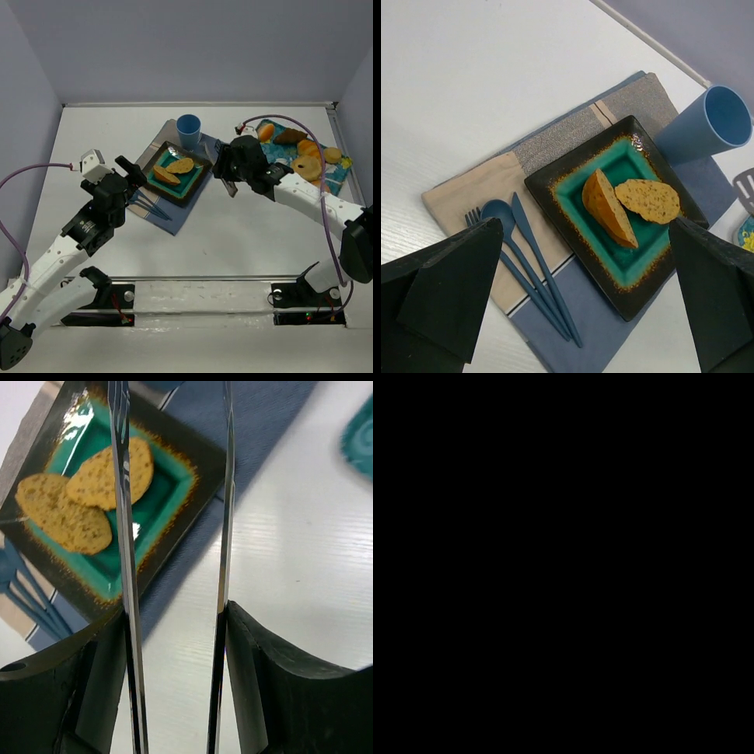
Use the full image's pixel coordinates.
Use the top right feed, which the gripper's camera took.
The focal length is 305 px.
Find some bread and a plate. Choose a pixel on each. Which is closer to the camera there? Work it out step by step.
Bread: at (611, 212), depth: about 34.7 cm
Plate: at (581, 159), depth: about 38.7 cm
Compare the depths: 34.7 < 38.7
Answer: bread
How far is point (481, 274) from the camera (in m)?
0.123
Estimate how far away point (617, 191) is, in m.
0.385
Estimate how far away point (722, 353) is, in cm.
9.2
